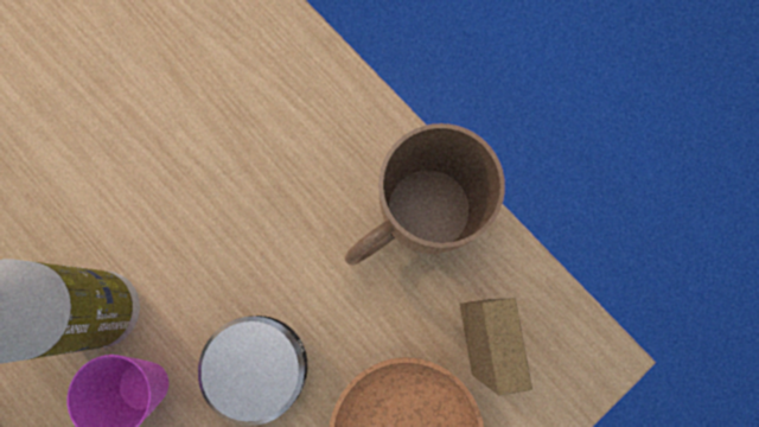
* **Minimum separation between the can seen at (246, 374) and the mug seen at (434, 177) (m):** 0.075
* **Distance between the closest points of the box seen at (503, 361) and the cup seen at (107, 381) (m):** 0.243
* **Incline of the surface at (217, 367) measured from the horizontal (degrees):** 0
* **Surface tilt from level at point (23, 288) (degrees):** 63
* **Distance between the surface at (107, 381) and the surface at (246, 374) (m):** 0.113
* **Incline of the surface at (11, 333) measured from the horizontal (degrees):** 63
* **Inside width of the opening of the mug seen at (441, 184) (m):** 0.082
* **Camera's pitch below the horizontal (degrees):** 81
